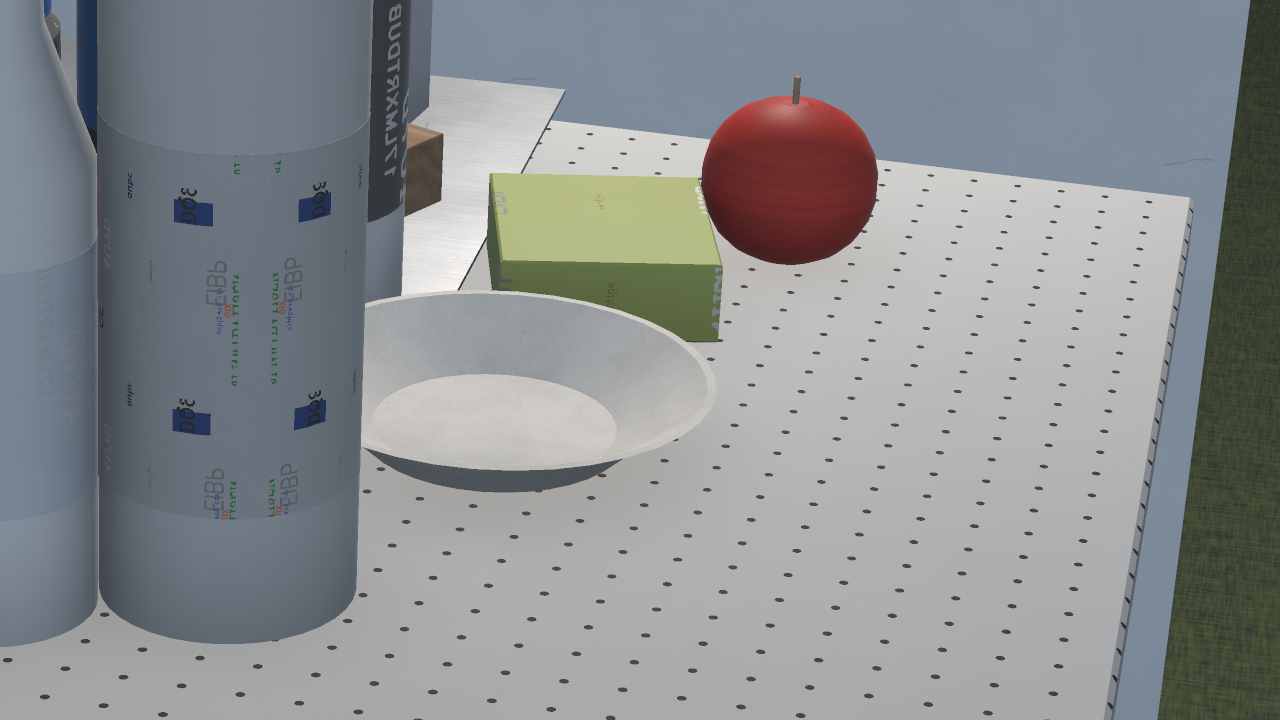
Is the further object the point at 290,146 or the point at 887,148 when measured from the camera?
the point at 887,148

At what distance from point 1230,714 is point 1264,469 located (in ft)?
1.46

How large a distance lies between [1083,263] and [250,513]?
1.418 ft

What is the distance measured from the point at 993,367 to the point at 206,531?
0.34 m

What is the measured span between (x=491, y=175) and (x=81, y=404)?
0.32 metres

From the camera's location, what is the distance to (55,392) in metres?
1.02

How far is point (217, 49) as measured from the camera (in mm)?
981

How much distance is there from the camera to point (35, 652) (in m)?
1.04

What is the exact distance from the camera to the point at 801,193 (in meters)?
1.31

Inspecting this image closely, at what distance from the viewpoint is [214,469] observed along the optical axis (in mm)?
1031

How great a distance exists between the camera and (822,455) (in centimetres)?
119.4

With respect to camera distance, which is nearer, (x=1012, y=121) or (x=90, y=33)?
(x=90, y=33)

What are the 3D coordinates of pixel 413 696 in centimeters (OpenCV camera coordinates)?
(-6.4, 9.5, 103.2)

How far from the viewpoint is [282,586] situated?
1051mm

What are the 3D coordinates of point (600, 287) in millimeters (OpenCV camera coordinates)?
(-14, -25, 1261)

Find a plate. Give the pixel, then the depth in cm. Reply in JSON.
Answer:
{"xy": [521, 388], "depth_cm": 121.5}

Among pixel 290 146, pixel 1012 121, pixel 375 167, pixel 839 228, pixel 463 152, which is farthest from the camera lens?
pixel 1012 121

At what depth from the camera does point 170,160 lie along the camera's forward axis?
3.269 ft
